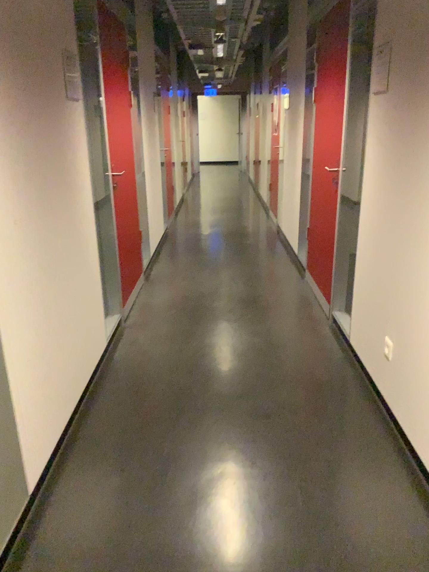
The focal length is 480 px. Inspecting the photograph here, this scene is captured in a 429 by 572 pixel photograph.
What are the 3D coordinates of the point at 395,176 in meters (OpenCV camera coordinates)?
(0.81, -0.46, 2.10)

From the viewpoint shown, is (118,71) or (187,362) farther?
(118,71)

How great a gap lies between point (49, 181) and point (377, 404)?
1.87 m

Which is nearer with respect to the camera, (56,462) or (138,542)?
(138,542)

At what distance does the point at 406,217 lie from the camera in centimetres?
197

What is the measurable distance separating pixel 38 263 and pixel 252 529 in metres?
1.26

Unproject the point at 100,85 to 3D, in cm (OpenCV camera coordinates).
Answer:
(-69, -119, 289)

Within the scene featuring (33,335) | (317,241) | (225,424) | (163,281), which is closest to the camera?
(33,335)

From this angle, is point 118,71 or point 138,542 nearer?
point 138,542

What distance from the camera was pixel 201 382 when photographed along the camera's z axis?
2.65m

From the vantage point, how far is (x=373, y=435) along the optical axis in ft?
7.12

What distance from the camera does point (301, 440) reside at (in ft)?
7.05

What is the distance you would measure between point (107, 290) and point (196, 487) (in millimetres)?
1558

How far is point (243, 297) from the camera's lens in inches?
154

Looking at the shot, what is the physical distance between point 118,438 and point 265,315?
5.42ft

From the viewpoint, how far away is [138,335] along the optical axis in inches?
128

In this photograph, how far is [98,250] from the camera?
2.87m

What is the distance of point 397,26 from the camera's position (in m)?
1.99

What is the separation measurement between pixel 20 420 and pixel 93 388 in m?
0.96

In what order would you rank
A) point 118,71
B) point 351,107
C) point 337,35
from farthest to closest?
point 118,71 → point 337,35 → point 351,107

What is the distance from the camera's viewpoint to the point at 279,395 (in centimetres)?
251

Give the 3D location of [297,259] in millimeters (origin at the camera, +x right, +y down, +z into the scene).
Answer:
(799, -196, 4539)

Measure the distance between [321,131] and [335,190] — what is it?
1.54 ft
